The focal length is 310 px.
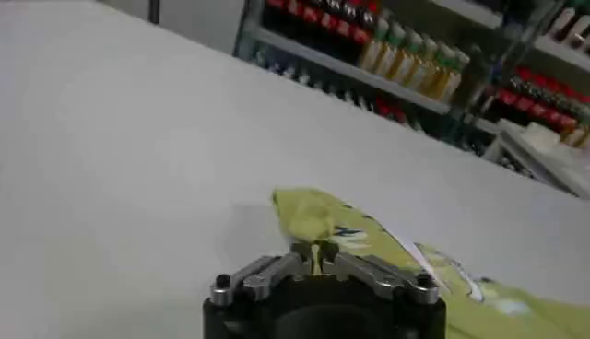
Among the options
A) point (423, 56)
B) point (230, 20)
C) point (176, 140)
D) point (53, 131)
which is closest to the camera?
point (53, 131)

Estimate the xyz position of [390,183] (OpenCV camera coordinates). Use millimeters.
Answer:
(127, 14, 409)

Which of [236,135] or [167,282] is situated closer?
[167,282]

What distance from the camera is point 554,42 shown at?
115.9cm

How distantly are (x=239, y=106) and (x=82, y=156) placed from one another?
22.3 cm

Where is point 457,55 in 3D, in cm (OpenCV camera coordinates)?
(66.5, -48.5, 124.4)

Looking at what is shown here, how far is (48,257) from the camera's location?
0.180m

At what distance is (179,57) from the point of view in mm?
504

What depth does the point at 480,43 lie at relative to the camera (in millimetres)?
1240

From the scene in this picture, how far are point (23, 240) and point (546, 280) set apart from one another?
495 millimetres

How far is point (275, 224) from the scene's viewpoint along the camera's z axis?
0.270 metres

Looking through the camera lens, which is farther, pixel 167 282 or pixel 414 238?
pixel 414 238

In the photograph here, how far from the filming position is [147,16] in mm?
1773

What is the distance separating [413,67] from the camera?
124.6 centimetres

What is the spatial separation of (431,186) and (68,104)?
46.1cm

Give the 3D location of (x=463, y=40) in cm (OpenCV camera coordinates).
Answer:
(76.5, -61.1, 138.1)

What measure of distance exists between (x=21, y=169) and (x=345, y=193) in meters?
0.290

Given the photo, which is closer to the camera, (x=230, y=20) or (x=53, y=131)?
(x=53, y=131)

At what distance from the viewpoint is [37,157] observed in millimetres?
237

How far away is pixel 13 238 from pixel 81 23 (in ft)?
1.441

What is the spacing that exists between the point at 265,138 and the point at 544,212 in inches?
20.05

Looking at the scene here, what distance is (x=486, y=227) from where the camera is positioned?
0.406 m

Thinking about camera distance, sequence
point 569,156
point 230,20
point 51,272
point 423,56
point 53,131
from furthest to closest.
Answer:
point 230,20 > point 423,56 > point 569,156 > point 53,131 > point 51,272
